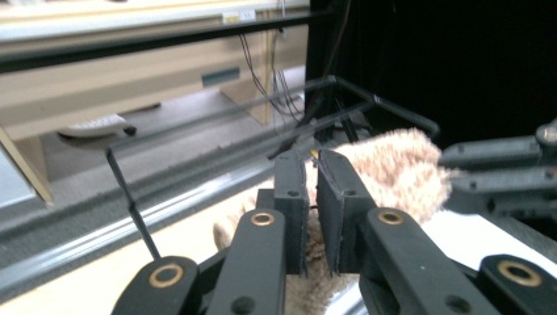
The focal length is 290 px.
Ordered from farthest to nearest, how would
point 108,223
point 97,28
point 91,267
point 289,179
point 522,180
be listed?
point 108,223, point 97,28, point 91,267, point 522,180, point 289,179

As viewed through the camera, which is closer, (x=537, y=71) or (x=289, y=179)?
(x=289, y=179)

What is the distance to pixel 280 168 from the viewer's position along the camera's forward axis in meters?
0.092

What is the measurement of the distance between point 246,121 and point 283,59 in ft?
1.504

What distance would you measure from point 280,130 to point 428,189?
1672 mm

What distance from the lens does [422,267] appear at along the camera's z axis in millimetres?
51

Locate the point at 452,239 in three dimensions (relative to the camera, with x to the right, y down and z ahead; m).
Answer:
(0.275, 0.130, 0.449)

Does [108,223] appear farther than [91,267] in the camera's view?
Yes

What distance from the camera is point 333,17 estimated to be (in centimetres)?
125.3

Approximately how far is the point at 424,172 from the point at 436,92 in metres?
1.283

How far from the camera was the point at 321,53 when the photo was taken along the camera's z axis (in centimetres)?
137.1

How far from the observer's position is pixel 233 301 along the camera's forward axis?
46 mm

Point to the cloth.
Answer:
[394, 171]

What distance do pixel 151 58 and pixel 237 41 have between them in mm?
422

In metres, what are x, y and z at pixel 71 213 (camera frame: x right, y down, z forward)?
(-0.901, 0.242, 1.228)

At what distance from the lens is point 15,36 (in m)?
0.887

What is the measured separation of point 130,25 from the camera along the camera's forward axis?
3.477 ft

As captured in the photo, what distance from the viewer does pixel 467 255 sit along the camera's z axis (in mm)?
427
